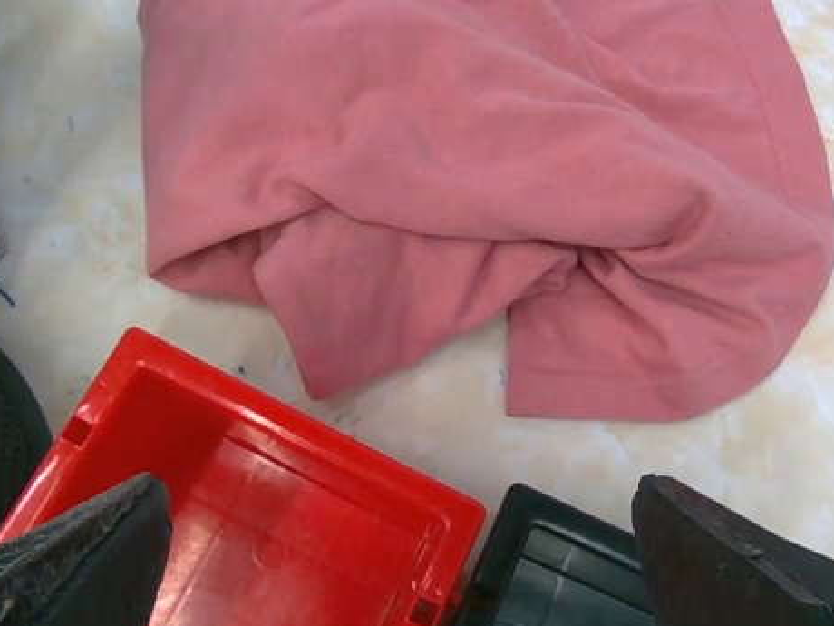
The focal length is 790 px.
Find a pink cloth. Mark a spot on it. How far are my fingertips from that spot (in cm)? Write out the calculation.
Where the fingertips would meet: at (405, 491), depth ≈ 14.9 cm
Pink cloth: at (475, 131), depth ≈ 28.5 cm
Ahead = object depth − fingertip depth = 28.5 − 14.9 = 13.6 cm
Right of the fingertips ≈ 2.2 cm
Down from the fingertips ≈ -11.2 cm
Straight-line distance = √(ahead² + right² + down²) = √(13.6² + 2.2² + (-11.2)²) = 17.8 cm
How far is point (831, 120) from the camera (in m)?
0.362
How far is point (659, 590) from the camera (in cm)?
13.7
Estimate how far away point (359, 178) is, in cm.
27.3
